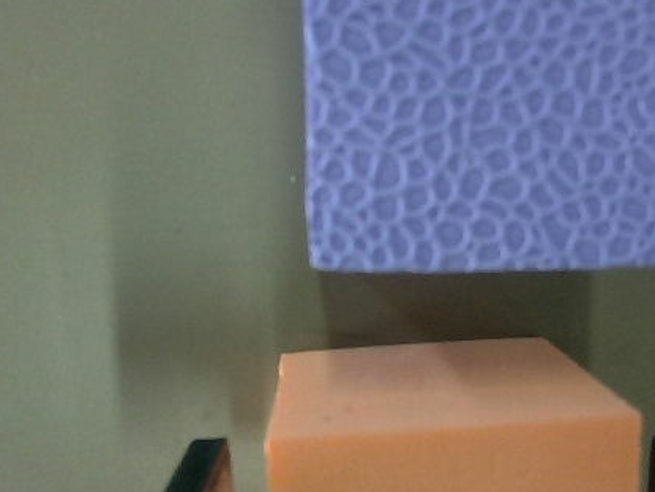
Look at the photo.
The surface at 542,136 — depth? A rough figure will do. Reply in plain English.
0.11 m from the camera.

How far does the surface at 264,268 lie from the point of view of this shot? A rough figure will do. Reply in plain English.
I'd estimate 0.17 m.

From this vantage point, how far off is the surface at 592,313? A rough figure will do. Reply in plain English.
Approximately 0.17 m.

